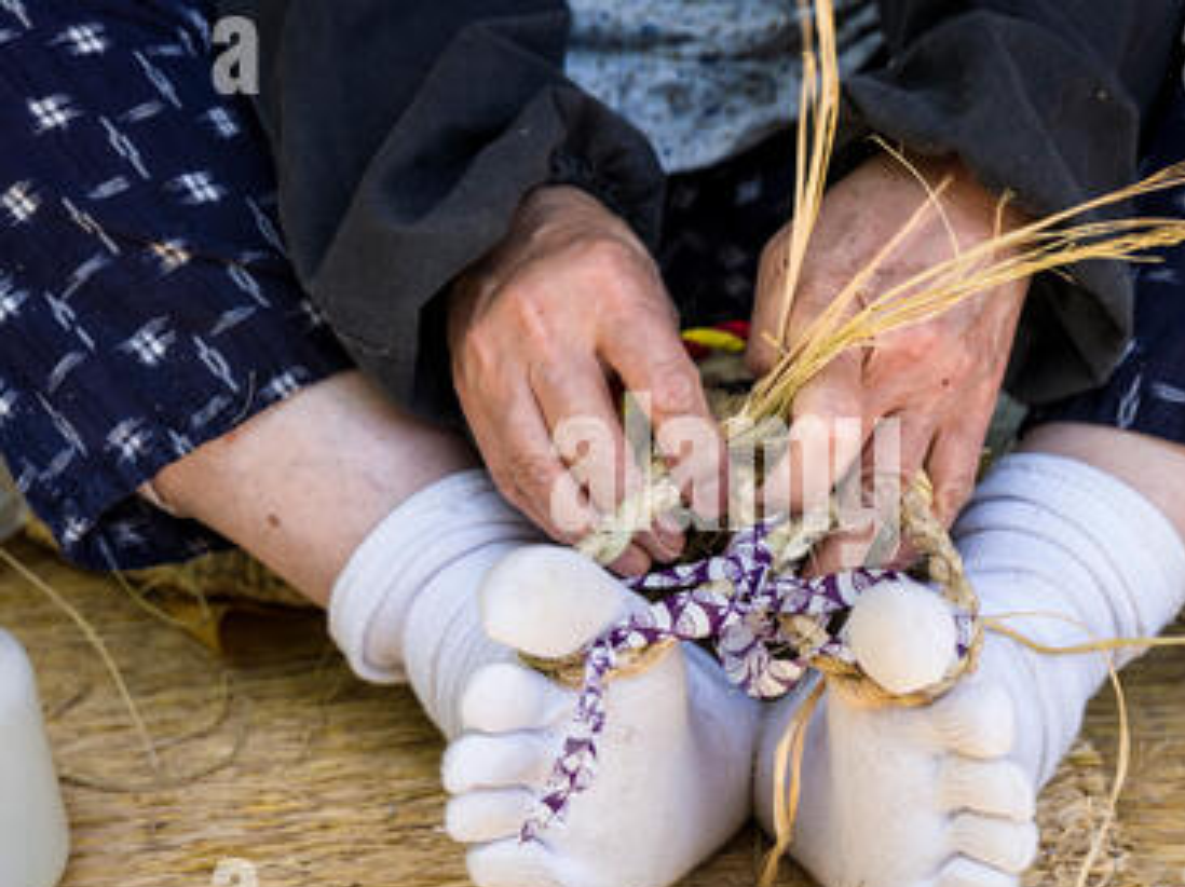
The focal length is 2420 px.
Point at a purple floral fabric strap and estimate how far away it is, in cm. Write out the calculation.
Location: (720, 619)
Edge pixels: (522, 827), (895, 571)
Size in pixels = √((895 − 522)² + (827 − 571)²) = 452 px
Physical size ≈ 15.5 cm
Depth = focal length × physical size ÷ size in pixels = 2420 × 15.5 ÷ 452 = 83.0 cm
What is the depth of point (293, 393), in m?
0.943
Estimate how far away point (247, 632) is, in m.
1.092
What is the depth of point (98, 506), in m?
0.954
